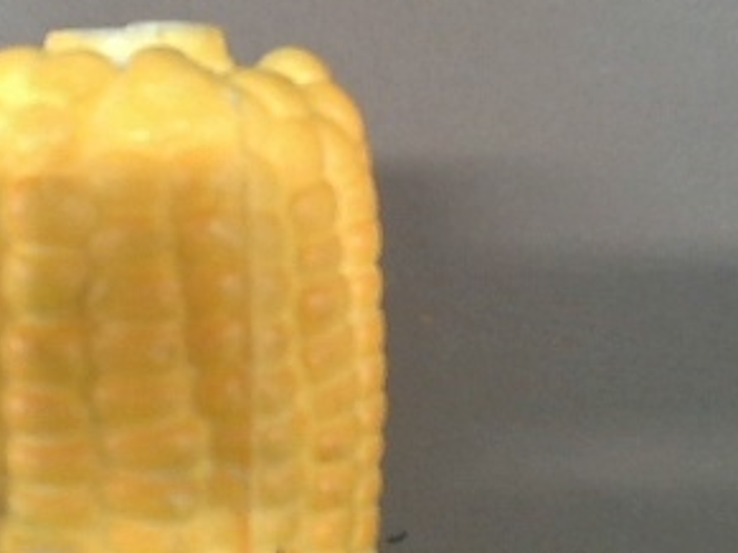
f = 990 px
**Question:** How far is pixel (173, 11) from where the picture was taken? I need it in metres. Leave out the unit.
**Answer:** 0.181

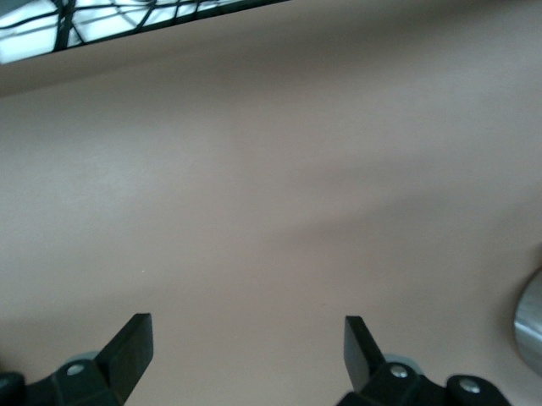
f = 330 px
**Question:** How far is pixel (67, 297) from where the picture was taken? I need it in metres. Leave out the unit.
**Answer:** 0.484

